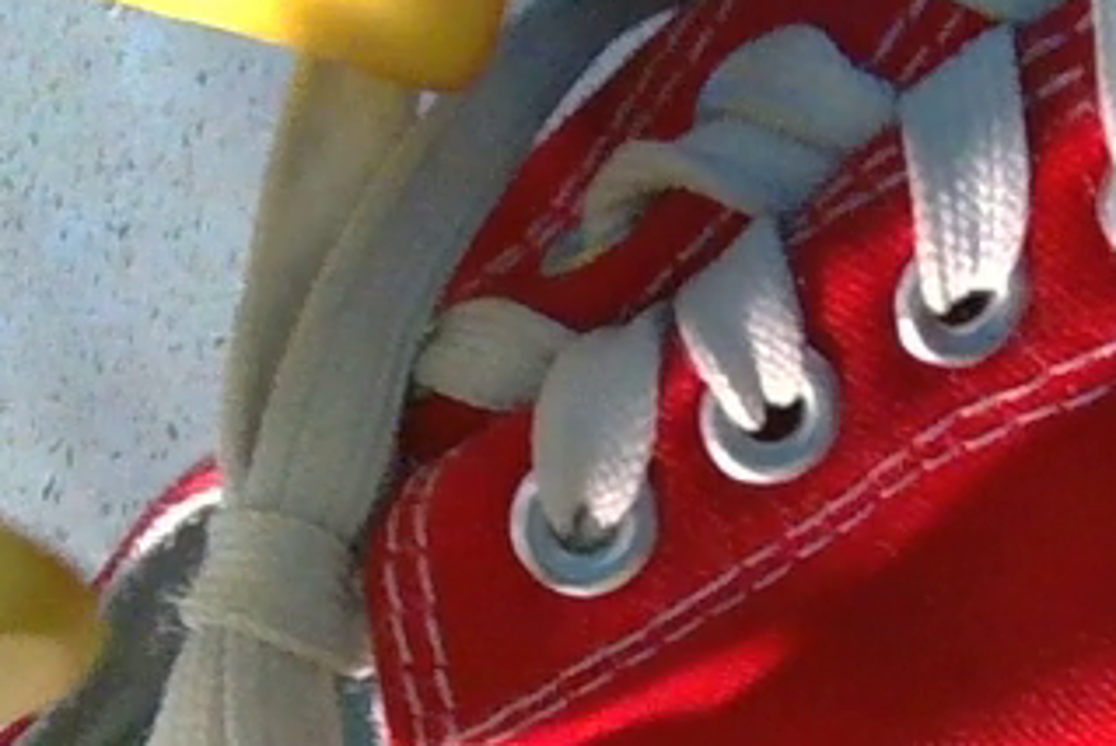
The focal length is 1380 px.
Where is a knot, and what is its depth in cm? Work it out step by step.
Location: (274, 586)
Endpoints: (205, 562), (353, 605)
Apparent size = sqrt((353 - 205)^2 + (605 - 562)^2) = 154 px
Actual size: about 1.1 cm
Depth = focal length * actual size / apparent size = 1380 * 1.1 / 154 = 9.9 cm
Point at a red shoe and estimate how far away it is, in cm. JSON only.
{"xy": [1058, 439], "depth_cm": 9.8}
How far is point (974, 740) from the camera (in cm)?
10.0
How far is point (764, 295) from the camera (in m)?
0.088
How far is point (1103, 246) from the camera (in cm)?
9.2
